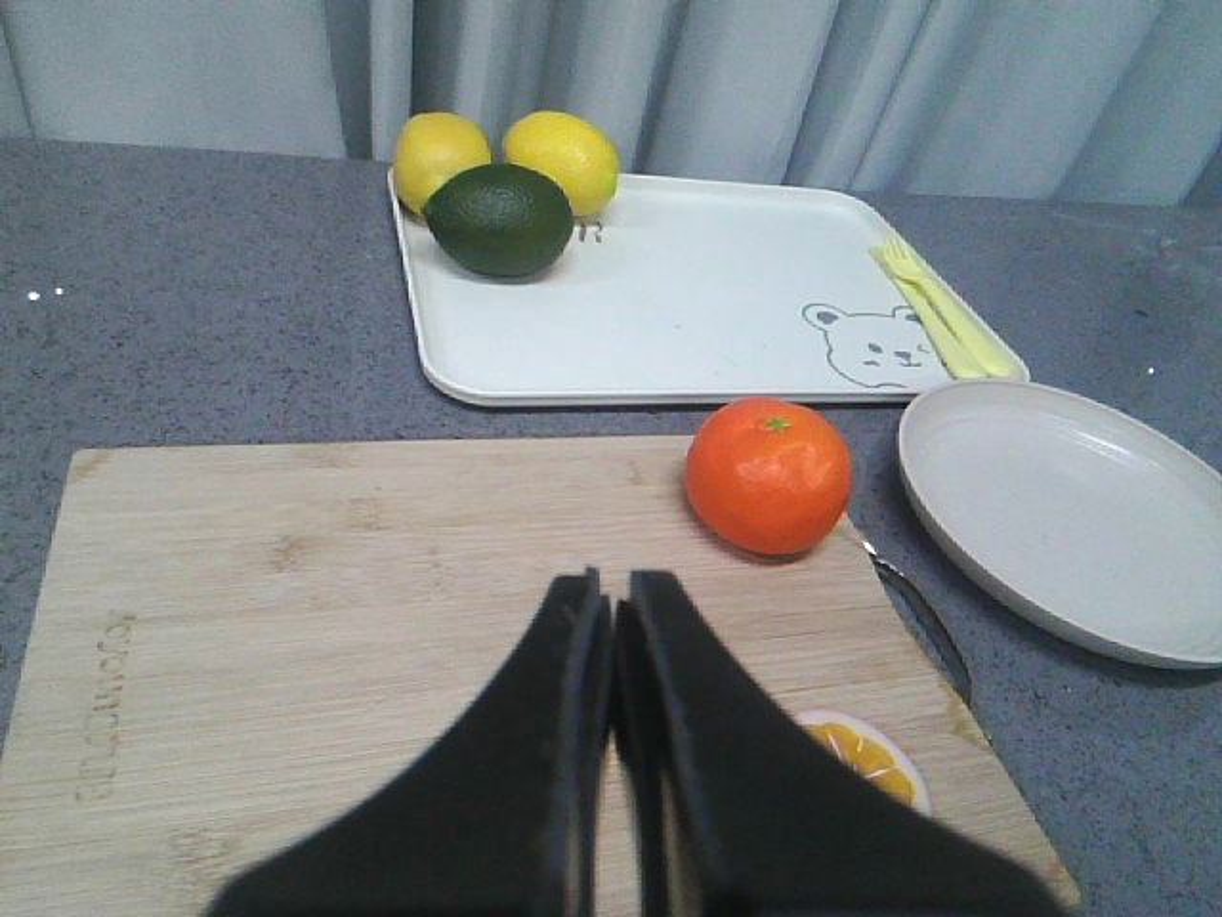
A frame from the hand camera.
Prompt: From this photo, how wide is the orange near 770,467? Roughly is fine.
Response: 7 centimeters wide.

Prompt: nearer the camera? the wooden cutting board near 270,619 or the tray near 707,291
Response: Pretty sure it's the wooden cutting board.

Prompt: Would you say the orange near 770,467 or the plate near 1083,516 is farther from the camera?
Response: The plate is more distant.

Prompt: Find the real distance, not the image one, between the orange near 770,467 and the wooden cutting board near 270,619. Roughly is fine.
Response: Estimated: 20 centimeters.

